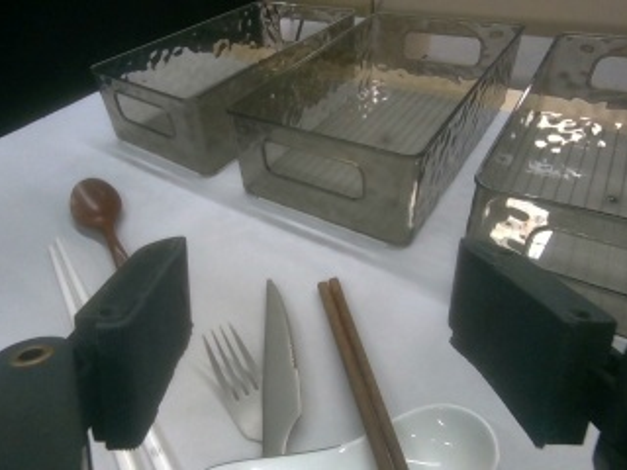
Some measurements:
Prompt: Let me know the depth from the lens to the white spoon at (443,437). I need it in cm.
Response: 19.8 cm

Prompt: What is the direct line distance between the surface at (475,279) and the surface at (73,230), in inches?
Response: 13.7 in

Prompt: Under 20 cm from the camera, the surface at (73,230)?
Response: no

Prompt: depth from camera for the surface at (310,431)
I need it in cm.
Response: 21.5 cm

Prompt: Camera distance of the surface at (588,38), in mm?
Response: 391 mm

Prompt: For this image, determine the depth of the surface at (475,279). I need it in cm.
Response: 8.8 cm

